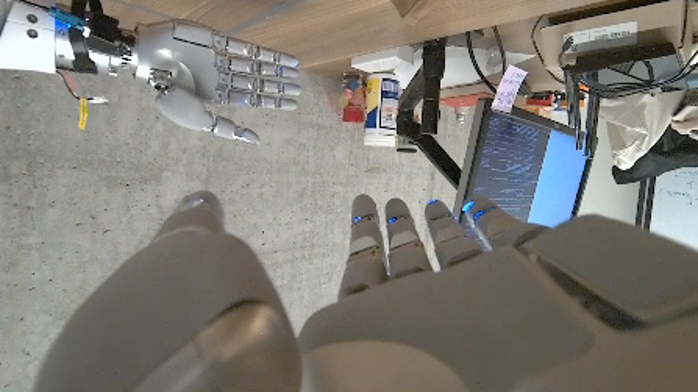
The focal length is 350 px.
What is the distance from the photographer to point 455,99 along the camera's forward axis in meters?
1.245

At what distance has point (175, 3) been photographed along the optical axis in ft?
1.854

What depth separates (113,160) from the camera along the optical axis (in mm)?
790

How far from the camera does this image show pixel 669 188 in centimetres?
151.4

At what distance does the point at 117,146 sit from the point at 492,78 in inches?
36.47

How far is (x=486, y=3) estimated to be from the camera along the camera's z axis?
19.51 inches

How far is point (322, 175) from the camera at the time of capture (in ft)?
4.103

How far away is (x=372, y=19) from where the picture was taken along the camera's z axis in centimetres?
57.8

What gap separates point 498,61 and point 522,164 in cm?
22.8

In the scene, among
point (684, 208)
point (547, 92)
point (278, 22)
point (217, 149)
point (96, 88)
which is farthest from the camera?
point (684, 208)

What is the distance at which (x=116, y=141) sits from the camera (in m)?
0.790

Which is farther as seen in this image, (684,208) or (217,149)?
(684,208)

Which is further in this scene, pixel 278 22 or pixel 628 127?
pixel 628 127

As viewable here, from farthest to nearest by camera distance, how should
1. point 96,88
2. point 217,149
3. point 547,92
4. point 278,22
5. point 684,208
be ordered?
point 684,208 → point 547,92 → point 217,149 → point 96,88 → point 278,22

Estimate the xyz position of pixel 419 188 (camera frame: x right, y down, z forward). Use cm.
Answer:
(34.5, -3.7, 171.5)

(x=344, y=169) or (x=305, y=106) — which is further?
(x=344, y=169)

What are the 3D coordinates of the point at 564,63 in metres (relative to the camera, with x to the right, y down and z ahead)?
(0.387, -0.220, 0.628)

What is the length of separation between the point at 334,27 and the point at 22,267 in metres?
0.772

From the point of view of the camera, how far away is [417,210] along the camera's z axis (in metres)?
1.725

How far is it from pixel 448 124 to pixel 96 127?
4.668 feet

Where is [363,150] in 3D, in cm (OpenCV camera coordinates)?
(5.5, -16.9, 139.3)

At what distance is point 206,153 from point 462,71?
0.732 m

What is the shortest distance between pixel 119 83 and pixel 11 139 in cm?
22.6
